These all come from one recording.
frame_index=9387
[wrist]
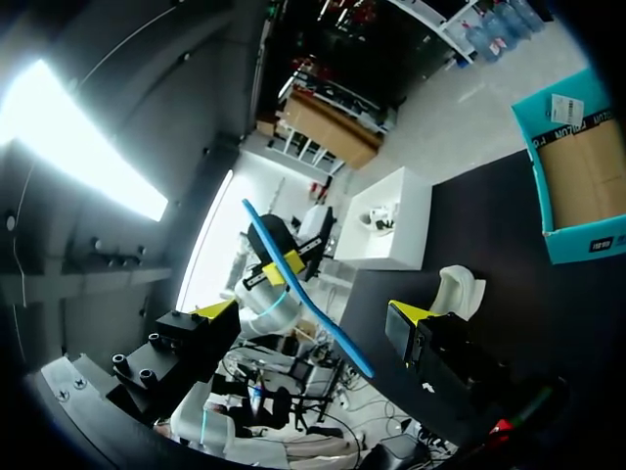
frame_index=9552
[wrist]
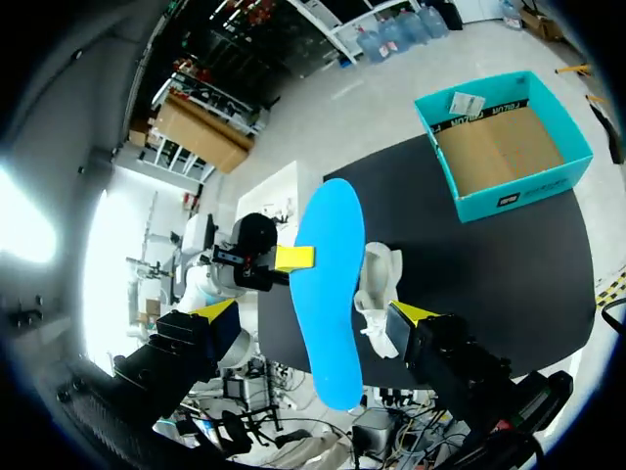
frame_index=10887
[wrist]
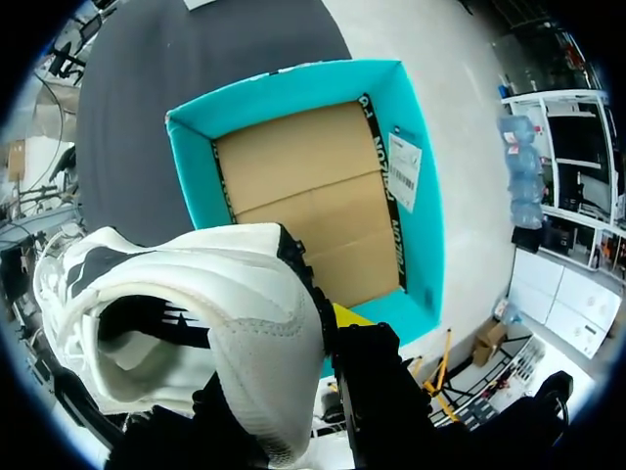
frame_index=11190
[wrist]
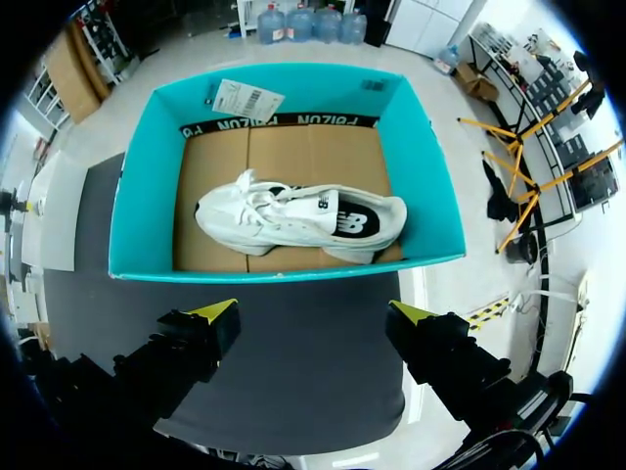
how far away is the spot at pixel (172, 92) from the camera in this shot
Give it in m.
0.22 metres.
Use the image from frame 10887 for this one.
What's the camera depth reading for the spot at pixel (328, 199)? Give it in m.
0.36 metres.
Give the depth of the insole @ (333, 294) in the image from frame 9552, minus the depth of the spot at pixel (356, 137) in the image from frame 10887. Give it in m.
-0.15 metres.
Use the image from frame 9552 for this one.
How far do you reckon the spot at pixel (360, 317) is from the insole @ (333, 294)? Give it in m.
0.41 metres.
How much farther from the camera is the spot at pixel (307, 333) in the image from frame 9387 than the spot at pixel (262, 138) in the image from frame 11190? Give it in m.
2.39 metres.
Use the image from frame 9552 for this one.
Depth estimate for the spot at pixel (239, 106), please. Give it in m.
2.89 metres.
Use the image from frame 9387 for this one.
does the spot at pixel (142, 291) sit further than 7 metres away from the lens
No.
